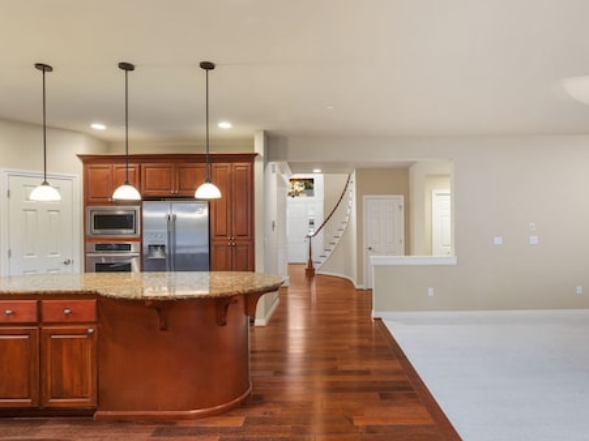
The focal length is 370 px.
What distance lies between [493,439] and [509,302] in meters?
3.67

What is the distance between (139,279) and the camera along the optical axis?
3148 millimetres

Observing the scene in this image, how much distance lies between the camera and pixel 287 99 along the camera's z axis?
403cm

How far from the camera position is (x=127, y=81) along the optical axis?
3.64 m

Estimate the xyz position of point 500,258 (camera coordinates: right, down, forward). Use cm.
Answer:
(308, 57, 533)

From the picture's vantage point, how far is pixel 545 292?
206 inches

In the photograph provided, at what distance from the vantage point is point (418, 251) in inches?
299

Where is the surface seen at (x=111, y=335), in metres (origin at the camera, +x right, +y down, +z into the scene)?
(-1.28, 0.82, 2.73)

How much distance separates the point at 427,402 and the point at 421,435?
1.52 ft

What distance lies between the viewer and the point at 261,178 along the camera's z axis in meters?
5.19

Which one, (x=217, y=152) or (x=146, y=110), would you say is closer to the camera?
(x=146, y=110)

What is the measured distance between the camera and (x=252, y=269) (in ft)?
16.7

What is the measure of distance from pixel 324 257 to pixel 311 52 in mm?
8544

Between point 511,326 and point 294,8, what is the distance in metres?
4.56

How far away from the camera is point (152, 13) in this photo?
99.7 inches

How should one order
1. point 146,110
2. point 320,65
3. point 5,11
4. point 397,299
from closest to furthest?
point 5,11
point 320,65
point 146,110
point 397,299

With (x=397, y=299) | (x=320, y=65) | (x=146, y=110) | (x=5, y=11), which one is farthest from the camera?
(x=397, y=299)

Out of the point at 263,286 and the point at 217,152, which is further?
the point at 217,152

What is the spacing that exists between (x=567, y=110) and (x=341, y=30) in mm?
3220

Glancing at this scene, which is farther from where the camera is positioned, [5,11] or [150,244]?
[150,244]

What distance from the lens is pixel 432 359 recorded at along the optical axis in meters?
3.62

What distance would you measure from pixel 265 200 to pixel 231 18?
10.00 ft

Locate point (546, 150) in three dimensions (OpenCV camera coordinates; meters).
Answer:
(3.72, -1.03, 5.27)
